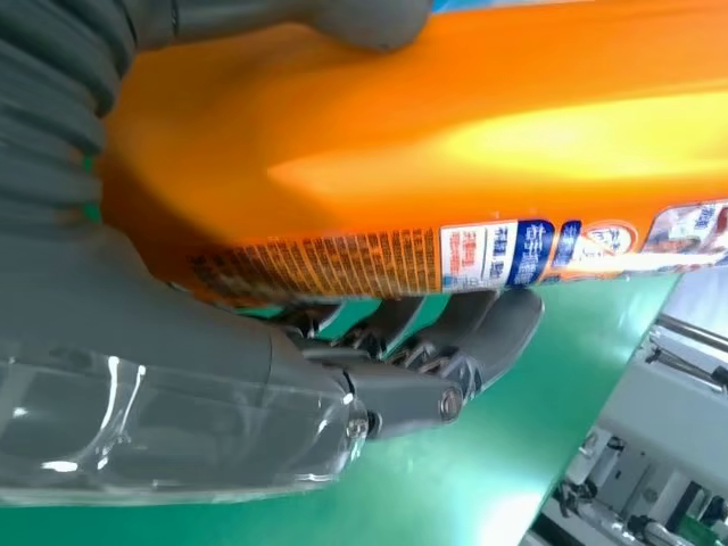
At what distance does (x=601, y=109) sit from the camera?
10.9cm

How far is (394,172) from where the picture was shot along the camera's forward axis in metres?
0.12

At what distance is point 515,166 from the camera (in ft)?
0.39

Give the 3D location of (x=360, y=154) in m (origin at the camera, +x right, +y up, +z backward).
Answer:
(-0.001, 0.029, -0.120)

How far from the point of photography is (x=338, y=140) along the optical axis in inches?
4.64

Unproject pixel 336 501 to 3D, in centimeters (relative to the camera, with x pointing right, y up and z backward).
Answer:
(-1.8, -15.0, -32.0)

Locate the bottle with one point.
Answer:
(542, 138)

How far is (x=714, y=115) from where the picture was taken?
0.11 meters

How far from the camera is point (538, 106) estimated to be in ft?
0.36

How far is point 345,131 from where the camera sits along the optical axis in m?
0.12

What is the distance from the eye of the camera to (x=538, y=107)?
0.11 metres
